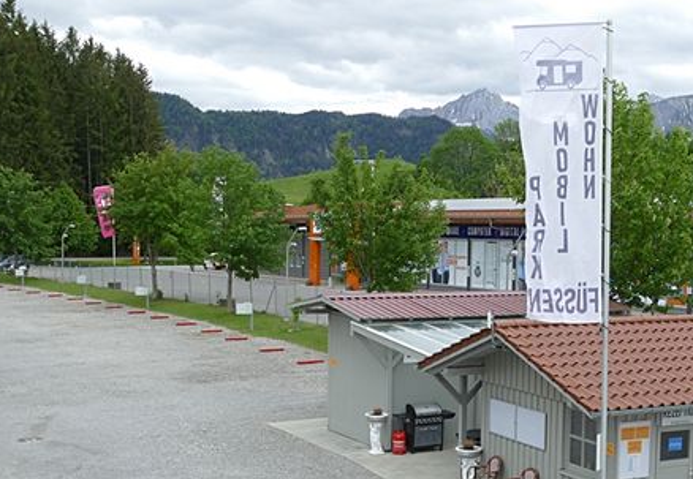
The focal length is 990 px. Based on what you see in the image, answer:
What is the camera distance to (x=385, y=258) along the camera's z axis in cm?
3442

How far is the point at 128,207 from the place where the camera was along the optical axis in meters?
55.8

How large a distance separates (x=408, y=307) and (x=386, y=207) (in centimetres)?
1487

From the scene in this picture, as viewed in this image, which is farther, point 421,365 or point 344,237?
point 344,237

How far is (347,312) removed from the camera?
63.2ft

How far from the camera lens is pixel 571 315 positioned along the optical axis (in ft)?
35.7

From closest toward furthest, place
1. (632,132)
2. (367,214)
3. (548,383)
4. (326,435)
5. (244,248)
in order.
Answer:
(548,383) → (326,435) → (632,132) → (367,214) → (244,248)

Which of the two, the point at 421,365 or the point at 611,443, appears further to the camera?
the point at 421,365

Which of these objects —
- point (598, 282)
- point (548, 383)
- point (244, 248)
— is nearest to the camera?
point (598, 282)

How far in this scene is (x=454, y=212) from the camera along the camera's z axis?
53.6 m

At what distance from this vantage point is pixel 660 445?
12.9 meters

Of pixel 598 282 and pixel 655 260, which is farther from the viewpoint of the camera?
pixel 655 260

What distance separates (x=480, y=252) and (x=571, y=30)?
42052 millimetres

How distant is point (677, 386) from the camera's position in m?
12.9

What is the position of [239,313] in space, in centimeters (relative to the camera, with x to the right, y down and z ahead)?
(-462, 325, 4336)

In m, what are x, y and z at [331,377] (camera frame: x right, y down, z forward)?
(-0.31, 2.86, 20.47)

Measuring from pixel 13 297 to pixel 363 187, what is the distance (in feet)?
90.8

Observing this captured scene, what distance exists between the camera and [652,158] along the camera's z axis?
23.9 m

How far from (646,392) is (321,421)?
10.1 meters

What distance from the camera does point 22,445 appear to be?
19.3 m

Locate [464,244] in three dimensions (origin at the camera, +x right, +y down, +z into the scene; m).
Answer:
(6.42, 0.25, 53.52)

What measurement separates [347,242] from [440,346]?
17226 millimetres

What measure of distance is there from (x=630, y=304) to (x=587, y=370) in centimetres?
1222
